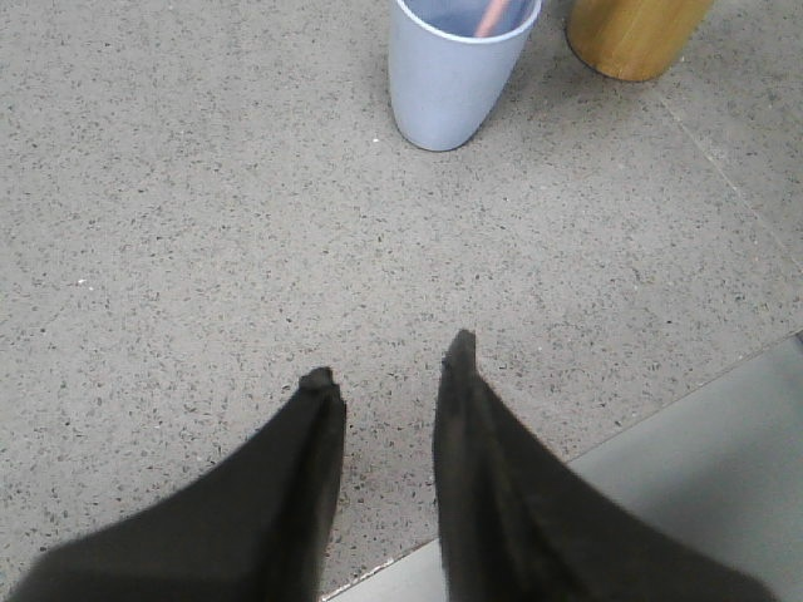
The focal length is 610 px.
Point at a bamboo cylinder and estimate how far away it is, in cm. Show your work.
Pixel: (629, 40)
Endpoints: (569, 40), (686, 40)
Apparent span = 686 - 569 = 117 px
True span ≈ 7.8 cm
Depth = focal length * true span / apparent span = 610 * 7.8 / 117 = 40.7 cm
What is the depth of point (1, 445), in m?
0.30
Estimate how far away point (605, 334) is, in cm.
35.6
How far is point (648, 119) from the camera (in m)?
0.43
